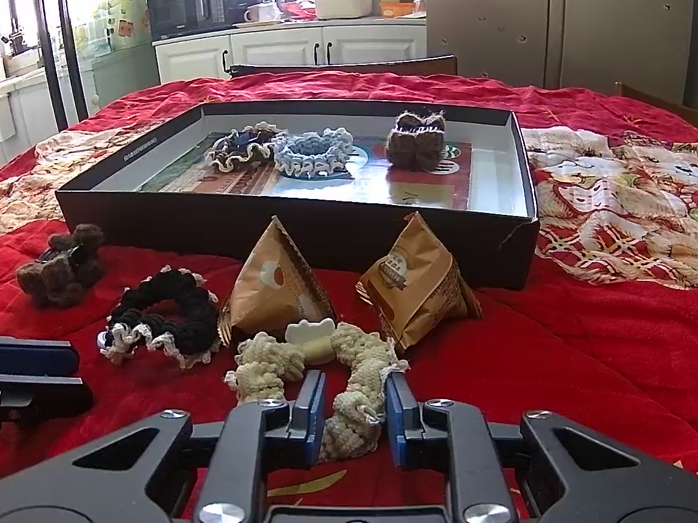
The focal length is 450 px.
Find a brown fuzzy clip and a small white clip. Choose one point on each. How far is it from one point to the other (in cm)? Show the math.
Brown fuzzy clip: pixel (416, 139), depth ≈ 32.8 cm
Small white clip: pixel (311, 341), depth ≈ 17.4 cm
Difference in the image plane ≈ 14.2 cm
Depth difference = 32.8 − 17.4 = 15.4 cm
Distance = √(difference in the image plane² + depth difference²) = √(14.2² + 15.4²) = 20.9 cm
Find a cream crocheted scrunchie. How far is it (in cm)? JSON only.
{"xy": [359, 377], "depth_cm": 14.3}
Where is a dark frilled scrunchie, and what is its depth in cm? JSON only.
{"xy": [241, 147], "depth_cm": 36.2}
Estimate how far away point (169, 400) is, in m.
0.171
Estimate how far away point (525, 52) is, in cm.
124.9
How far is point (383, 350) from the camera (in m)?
0.162
